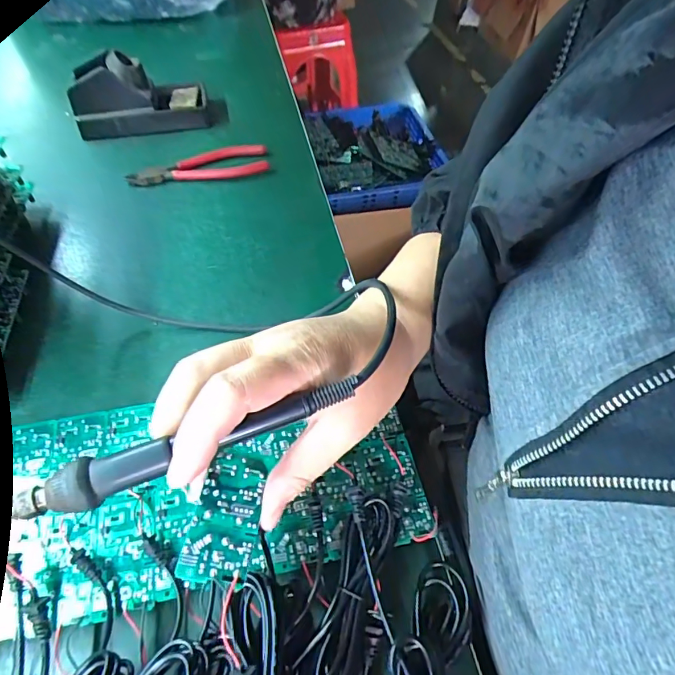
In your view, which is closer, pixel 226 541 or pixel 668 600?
pixel 668 600

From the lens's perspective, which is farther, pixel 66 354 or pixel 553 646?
pixel 66 354

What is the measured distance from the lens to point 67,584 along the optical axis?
25.4 centimetres

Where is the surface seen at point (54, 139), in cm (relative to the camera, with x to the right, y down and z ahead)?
(-32.5, -22.6, 51.1)

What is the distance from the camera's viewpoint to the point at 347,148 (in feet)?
4.074

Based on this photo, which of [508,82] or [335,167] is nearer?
[508,82]

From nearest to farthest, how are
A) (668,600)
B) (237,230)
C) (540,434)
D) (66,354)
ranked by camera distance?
(668,600)
(540,434)
(66,354)
(237,230)

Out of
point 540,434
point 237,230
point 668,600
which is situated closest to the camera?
point 668,600

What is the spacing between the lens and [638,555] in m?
0.161

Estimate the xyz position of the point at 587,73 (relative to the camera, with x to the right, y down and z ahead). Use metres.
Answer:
(0.094, -0.099, 0.172)

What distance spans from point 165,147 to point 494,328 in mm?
460

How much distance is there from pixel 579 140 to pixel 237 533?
22.8 centimetres

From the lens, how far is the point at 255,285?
1.335ft

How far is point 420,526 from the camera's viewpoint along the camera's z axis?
278mm

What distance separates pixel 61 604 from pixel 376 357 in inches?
8.62

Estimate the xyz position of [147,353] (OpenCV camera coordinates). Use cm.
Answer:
(-15.2, 1.3, 36.2)

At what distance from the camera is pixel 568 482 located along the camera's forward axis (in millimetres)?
188

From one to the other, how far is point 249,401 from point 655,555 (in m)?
0.157

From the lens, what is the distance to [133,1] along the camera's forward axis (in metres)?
0.612

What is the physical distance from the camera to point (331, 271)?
1.392 ft

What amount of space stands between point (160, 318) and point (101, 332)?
0.164 feet

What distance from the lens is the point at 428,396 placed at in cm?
36.8

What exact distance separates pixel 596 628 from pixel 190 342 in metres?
0.311
